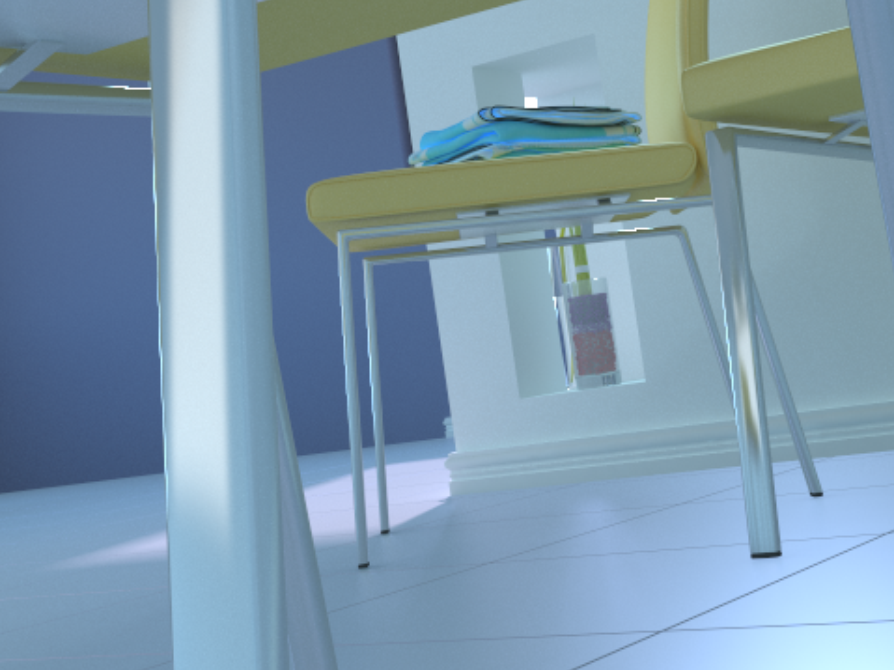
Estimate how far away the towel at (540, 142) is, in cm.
180.9
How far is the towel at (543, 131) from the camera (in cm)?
180.8
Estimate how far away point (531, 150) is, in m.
1.794
